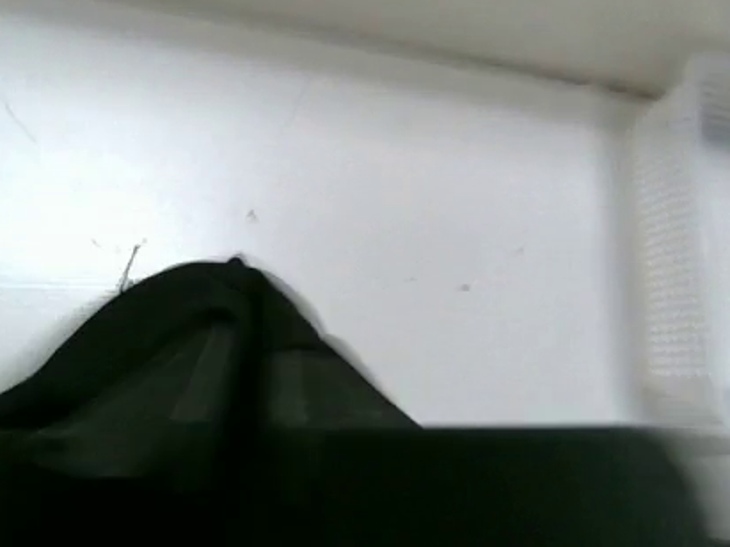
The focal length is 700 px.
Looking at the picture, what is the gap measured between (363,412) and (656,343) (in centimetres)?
68.0

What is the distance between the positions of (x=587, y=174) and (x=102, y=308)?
0.51 m

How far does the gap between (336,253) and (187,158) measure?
14.9 cm

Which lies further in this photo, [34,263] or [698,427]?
[698,427]

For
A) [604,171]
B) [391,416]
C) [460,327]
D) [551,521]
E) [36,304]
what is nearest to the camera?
[551,521]

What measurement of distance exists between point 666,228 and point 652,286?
0.194 ft

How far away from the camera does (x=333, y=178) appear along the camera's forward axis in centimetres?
60.8

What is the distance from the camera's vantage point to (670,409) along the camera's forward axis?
692 millimetres

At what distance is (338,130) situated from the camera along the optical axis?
0.62 metres

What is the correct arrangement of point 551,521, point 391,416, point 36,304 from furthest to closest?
point 36,304 → point 391,416 → point 551,521

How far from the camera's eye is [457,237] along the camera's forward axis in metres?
0.66

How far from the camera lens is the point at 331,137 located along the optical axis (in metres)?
0.61

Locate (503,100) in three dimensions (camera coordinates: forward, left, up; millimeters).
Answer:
(715, -140, 176)

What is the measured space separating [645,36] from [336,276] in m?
0.35

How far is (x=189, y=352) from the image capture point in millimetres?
109

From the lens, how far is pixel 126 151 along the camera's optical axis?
1.730 feet

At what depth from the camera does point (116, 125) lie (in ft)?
1.73

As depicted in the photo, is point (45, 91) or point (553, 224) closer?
point (45, 91)

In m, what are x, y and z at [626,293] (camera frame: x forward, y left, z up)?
(0.736, -0.263, -0.020)

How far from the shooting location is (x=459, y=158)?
26.60 inches

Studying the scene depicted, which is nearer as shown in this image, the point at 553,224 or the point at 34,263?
the point at 34,263

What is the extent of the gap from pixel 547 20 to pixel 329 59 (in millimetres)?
191

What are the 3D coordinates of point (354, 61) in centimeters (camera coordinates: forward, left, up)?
(64.0, 0.9, 19.8)
